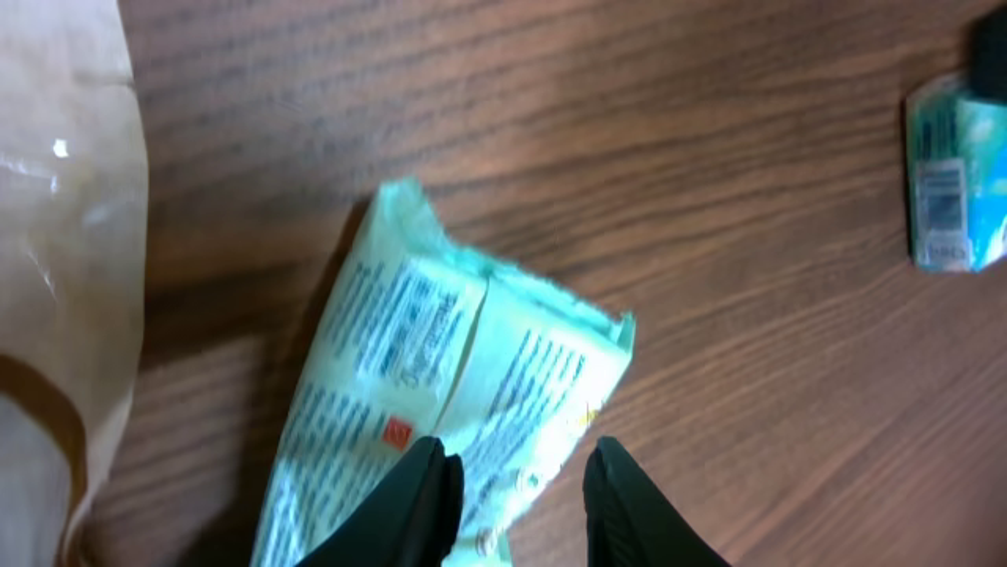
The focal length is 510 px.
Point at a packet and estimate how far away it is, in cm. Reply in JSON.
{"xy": [463, 355], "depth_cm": 10.6}
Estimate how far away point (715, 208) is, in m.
0.175
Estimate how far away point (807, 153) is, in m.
0.190
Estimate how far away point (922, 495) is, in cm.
25.8
